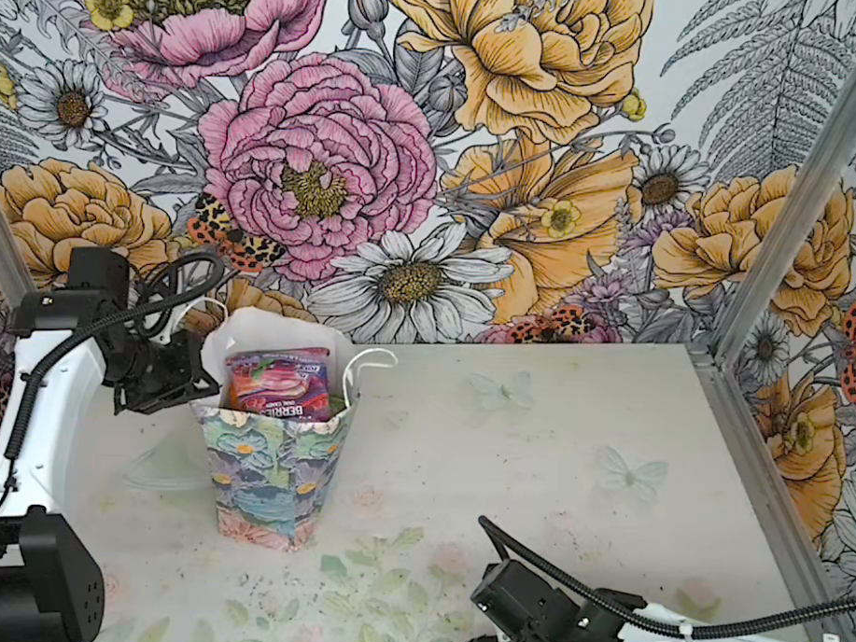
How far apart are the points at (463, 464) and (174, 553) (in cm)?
44.6
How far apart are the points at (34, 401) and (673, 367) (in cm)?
105.6
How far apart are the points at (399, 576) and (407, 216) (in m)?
0.534
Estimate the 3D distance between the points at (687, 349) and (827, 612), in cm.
85.3
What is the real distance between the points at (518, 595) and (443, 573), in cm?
30.0
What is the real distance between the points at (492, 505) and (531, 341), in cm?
38.2
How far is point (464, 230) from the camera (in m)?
1.097
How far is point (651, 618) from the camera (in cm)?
57.6
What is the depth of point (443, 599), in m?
0.944
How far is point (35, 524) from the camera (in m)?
0.498
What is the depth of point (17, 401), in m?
0.566
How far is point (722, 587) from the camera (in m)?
0.957
